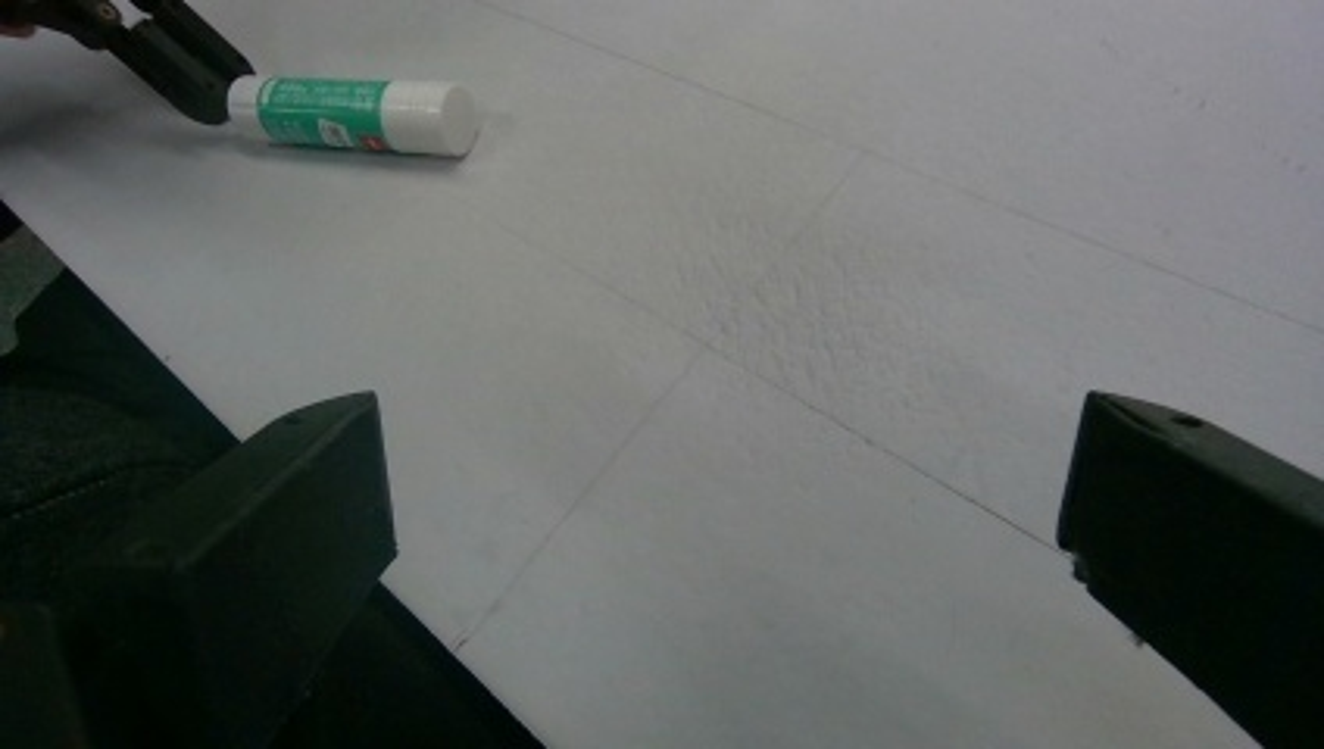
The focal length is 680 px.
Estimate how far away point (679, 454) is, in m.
0.191
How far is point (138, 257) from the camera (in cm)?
26.2
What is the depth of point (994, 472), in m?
0.175
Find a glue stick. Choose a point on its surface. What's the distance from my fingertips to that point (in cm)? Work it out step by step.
Where the fingertips would meet: at (714, 413), depth ≈ 11.2 cm
Glue stick: at (366, 117), depth ≈ 25.1 cm
Ahead = object depth − fingertip depth = 25.1 − 11.2 = 13.9 cm
Right of the fingertips ≈ -11.8 cm
Down from the fingertips ≈ -10.2 cm
Straight-line distance = √(ahead² + right² + down²) = √(13.9² + (-11.8)² + (-10.2)²) = 20.9 cm
